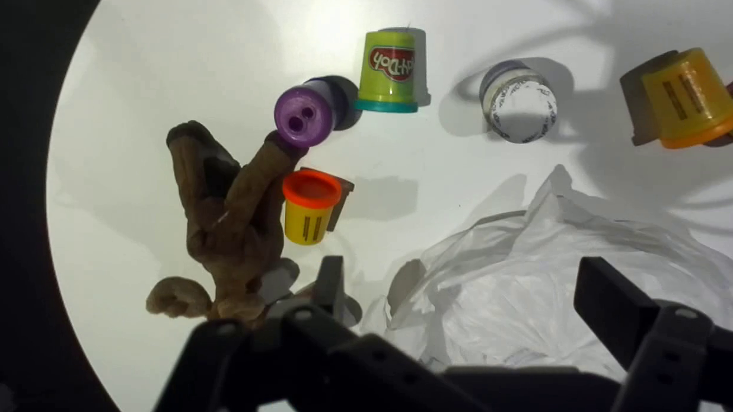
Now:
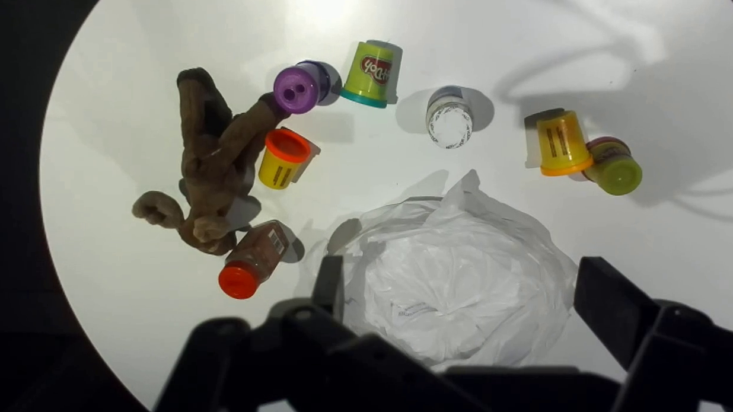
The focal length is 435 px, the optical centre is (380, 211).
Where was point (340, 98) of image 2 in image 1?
[362, 115]
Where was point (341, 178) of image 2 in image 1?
[387, 214]
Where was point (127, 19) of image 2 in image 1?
[101, 84]
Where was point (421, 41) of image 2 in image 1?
[452, 11]
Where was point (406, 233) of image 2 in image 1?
[489, 269]
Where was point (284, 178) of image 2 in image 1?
[316, 229]
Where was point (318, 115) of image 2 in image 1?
[341, 141]
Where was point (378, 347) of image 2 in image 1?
on the gripper
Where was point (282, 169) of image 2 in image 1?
[310, 220]
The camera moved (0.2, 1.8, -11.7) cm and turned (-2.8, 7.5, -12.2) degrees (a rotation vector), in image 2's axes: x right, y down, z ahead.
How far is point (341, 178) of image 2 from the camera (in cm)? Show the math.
Same point in image 1: (387, 214)
Lens distortion: small
With the camera's turn undone = (387, 214) rotated by (2.8, -7.5, 12.2) degrees = (332, 188)
Parallax in y = 188 - 178 = 10 px
Pixels from centre = 188 - 211 = -23 px
Depth = (focal length × move down - pixels from centre × move ahead) / parallax = (435 × 1.8 - (-23) × (-11.7)) / 10 = (783 - 269.1) / 10 = 513.9 / 10 = 51.4 cm
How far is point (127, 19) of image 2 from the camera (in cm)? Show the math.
Same point in image 1: (101, 84)
Lens distortion: small
With the camera's turn undone = (101, 84) rotated by (2.8, -7.5, 12.2) degrees = (47, -23)
Parallax in x = 47 - 127 = -80 px
Pixels from centre = 47 - 380 = -333 px
Depth = (focal length × move right - pixels from centre × move ahead) / parallax = (435 × 0.2 - (-333) × (-11.7)) / (-80) = (87 - 3896.1) / (-80) = -3809.1 / (-80) = 47.6 cm
